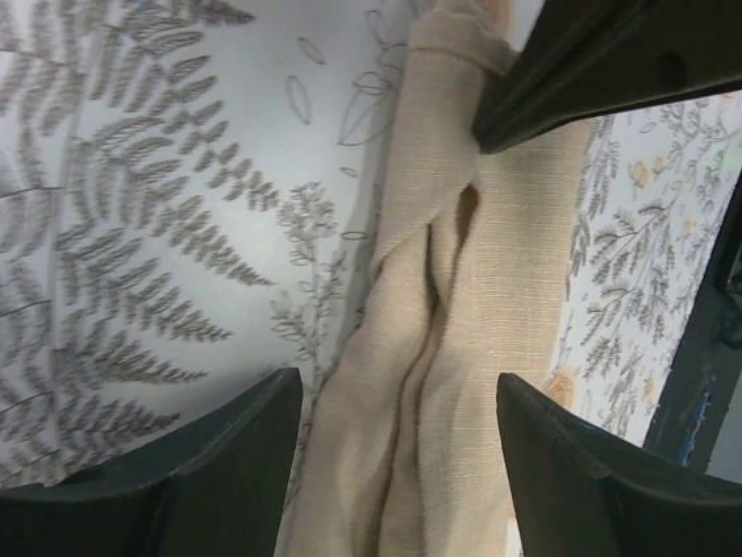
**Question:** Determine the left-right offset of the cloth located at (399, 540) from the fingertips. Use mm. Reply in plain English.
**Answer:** From here, 1 mm to the right.

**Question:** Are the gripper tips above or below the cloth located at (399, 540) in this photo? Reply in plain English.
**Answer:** In the photo, the gripper tips are above the cloth located at (399, 540).

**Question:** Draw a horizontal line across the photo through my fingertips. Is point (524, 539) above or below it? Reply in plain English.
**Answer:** Point (524, 539) appears below the fingertips in the photo.

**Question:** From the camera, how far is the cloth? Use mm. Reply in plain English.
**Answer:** It's 164 mm away.

